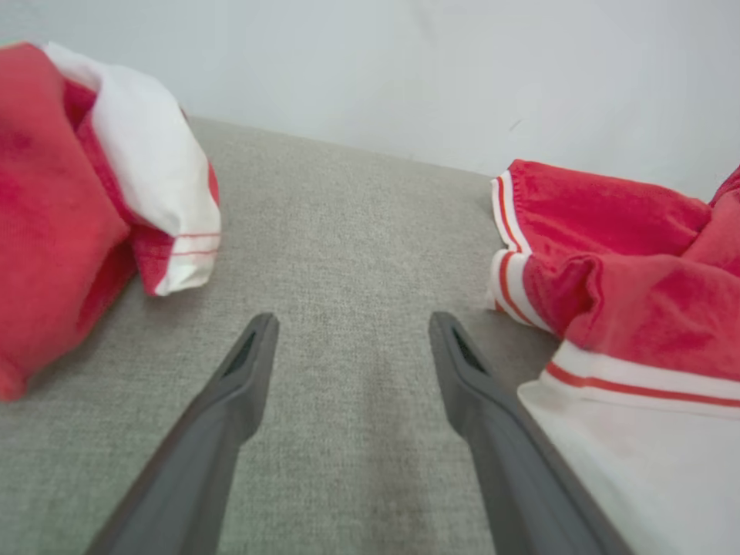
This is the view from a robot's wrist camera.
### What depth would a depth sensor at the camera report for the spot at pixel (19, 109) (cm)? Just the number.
7.8

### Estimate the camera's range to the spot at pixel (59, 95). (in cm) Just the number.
9.6

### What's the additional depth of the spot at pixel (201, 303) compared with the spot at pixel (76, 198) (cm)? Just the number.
4.3

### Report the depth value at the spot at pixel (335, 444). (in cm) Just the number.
10.5

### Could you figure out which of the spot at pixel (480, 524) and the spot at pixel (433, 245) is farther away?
spot at pixel (433, 245)

